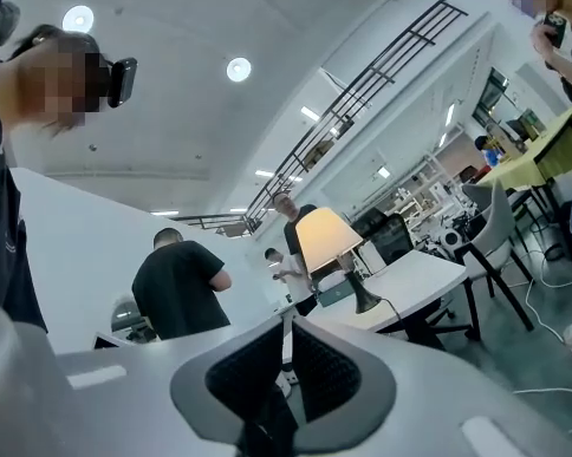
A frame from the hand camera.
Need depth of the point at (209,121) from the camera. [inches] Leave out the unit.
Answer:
151.9
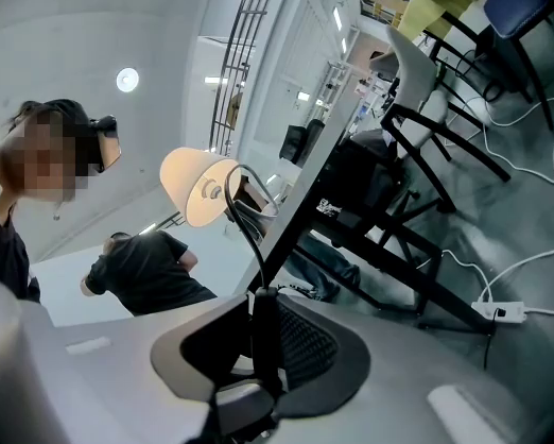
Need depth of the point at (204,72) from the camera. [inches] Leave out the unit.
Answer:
118.6
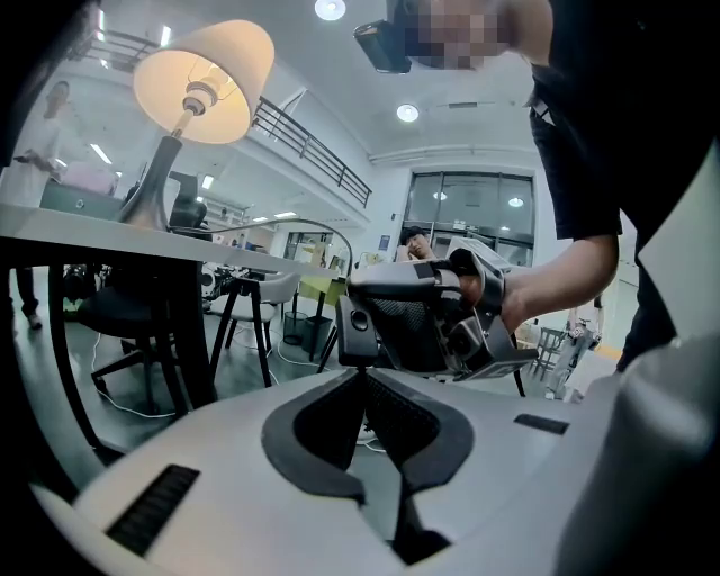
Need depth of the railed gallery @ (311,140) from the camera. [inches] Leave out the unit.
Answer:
120.7
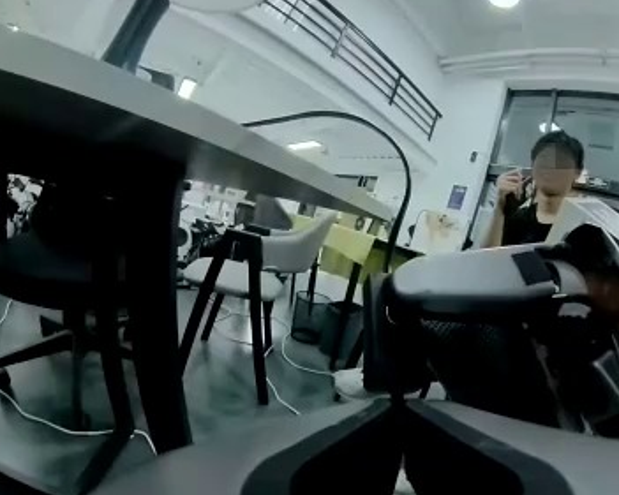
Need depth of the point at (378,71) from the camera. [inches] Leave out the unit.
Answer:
150.5
